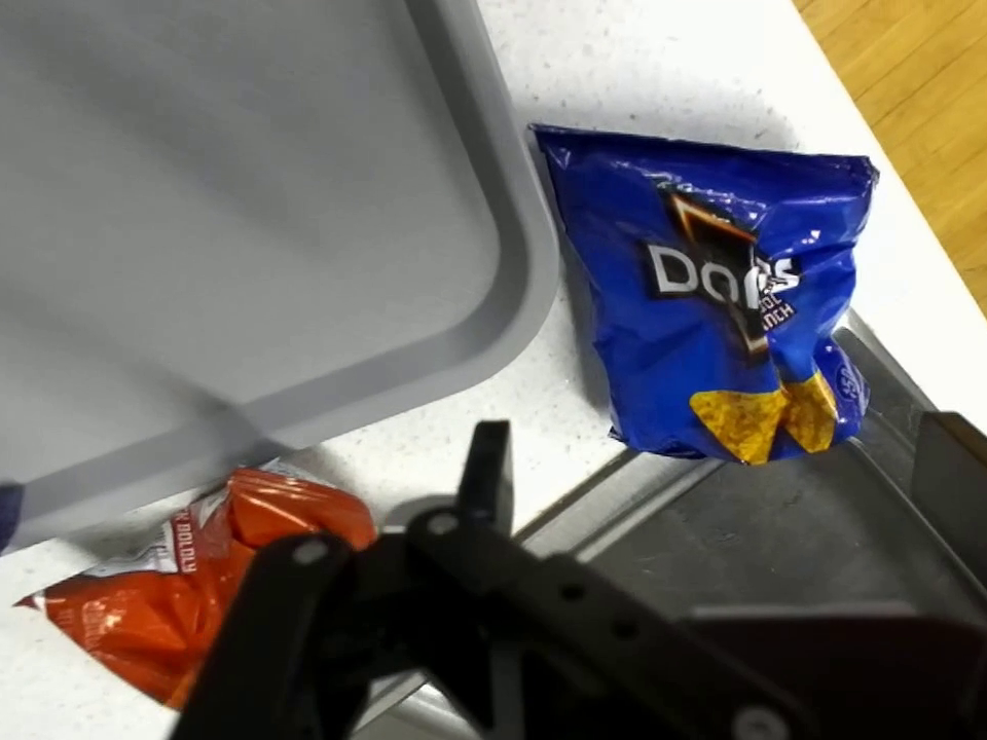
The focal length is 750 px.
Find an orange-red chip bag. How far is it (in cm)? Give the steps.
Pixel: (176, 590)
Edge pixels: (95, 659), (302, 479)
Span in the image = √((302 - 95)² + (659 - 479)²) = 274 px
Physical span ≈ 9.9 cm
Depth = focal length · physical span / span in the image = 750 · 9.9 / 274 = 27.1 cm
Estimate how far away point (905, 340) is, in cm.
34.0
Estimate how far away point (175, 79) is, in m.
0.23
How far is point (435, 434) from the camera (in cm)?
32.5
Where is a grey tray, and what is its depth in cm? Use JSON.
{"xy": [216, 206], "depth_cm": 25.3}
